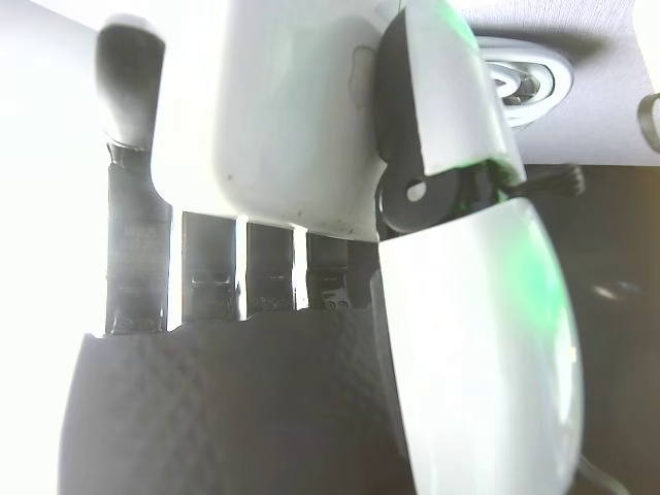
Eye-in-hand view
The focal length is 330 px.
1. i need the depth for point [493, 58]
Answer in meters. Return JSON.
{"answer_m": 0.18}
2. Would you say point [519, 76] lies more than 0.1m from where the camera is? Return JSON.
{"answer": true}
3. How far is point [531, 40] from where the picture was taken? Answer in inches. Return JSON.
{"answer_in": 8}
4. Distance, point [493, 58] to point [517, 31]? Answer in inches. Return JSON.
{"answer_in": 1}
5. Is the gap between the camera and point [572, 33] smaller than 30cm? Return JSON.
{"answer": true}
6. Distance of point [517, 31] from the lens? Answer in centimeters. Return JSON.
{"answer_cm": 19}
